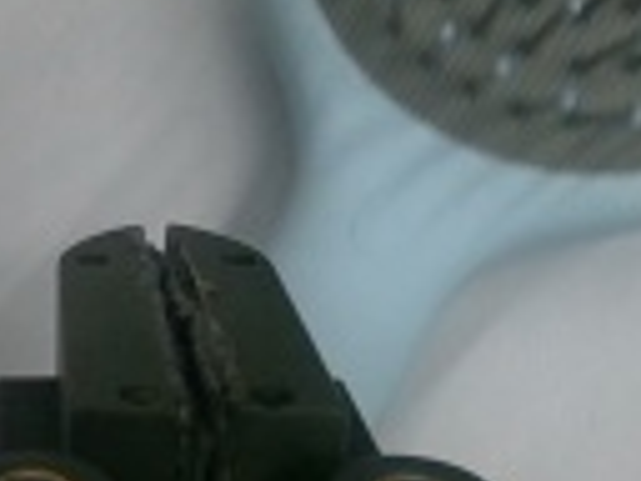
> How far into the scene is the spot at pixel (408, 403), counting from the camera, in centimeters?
Approx. 14.1 centimeters
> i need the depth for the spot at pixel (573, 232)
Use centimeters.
Approx. 13.0 centimeters
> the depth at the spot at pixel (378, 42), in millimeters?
Approx. 128 millimeters
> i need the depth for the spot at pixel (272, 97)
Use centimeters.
Approx. 14.8 centimeters
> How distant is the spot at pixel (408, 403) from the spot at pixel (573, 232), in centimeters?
Approx. 2.9 centimeters
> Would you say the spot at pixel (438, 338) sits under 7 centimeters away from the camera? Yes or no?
No
